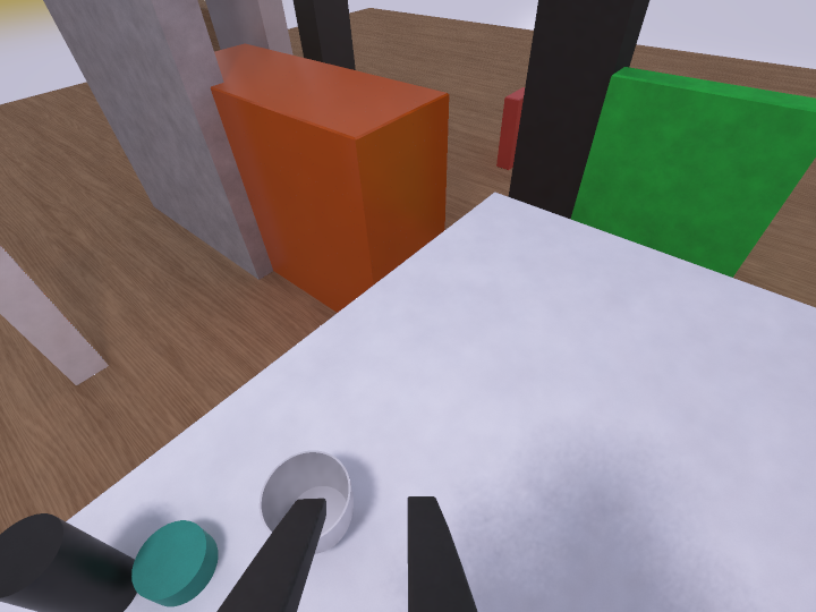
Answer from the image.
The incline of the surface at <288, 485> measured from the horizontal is 81 deg.
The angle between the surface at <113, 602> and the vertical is 0 deg.
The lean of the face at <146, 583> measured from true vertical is 90 deg.
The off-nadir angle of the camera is 45 deg.
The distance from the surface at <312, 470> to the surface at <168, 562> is 0.099 metres.
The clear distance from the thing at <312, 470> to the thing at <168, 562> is 0.041 metres.
